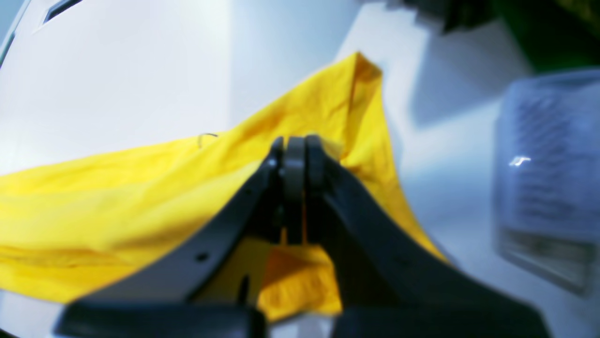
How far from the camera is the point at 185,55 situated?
0.367m

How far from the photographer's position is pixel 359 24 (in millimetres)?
308

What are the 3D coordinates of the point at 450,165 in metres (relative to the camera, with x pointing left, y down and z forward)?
(-0.139, -0.004, 0.239)

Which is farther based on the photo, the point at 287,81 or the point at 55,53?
the point at 55,53

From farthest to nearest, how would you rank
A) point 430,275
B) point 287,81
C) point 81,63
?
point 81,63, point 287,81, point 430,275

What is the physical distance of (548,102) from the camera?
0.220 metres

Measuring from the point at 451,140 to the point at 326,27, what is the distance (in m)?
0.200

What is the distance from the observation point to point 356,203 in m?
0.079

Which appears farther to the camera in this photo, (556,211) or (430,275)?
(556,211)

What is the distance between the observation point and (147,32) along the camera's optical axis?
40.4cm

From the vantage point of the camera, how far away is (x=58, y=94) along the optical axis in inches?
16.45

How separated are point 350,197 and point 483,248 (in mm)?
202

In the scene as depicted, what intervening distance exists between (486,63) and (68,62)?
0.619m

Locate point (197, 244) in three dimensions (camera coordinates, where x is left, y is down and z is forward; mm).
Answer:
(26, 19, 65)

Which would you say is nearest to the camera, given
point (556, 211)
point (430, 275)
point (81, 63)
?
point (430, 275)

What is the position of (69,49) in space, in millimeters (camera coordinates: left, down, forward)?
(410, -213, 448)

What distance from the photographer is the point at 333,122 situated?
0.844 feet

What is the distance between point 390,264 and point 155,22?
50.1cm

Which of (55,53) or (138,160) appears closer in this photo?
(138,160)

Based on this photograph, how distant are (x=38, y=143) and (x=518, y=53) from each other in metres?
0.646

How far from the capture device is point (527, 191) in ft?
0.676

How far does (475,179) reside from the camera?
230mm
